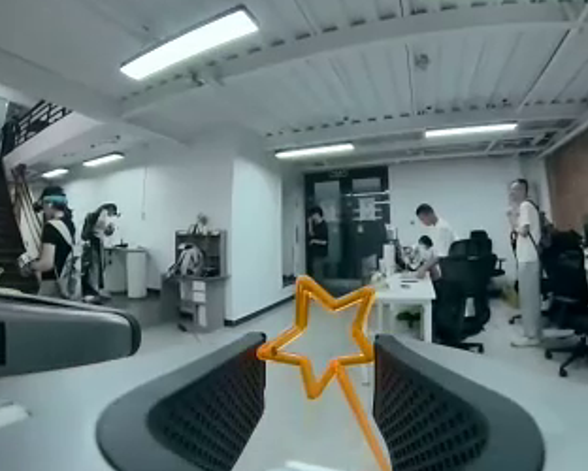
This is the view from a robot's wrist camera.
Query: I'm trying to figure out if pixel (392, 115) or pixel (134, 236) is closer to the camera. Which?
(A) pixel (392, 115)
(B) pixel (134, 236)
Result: (A)
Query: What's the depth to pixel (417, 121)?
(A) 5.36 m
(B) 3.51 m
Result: (B)
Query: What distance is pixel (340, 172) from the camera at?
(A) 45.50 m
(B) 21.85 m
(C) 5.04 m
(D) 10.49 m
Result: (C)
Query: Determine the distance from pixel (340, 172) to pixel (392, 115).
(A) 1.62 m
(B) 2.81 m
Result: (A)
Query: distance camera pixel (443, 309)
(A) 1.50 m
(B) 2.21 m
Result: (B)
